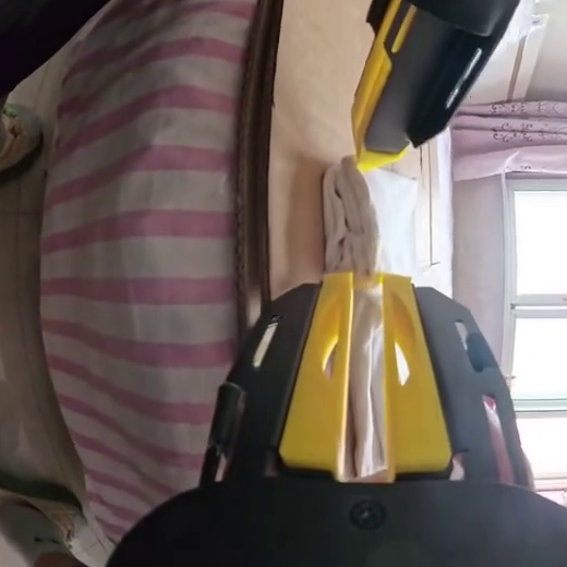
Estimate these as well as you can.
- the point at column 516, row 296 distance from viewpoint: 94 inches
- the point at column 175, row 315 to the point at column 176, row 439 straight line: 4 inches
- farther object (the point at column 315, row 104 | the point at column 273, row 238): the point at column 315, row 104
- viewer distance to the point at column 145, row 179: 8 inches
- line length the point at column 315, row 104 to the point at column 273, row 238: 5 inches
- estimated depth of the point at column 175, row 315: 9 inches
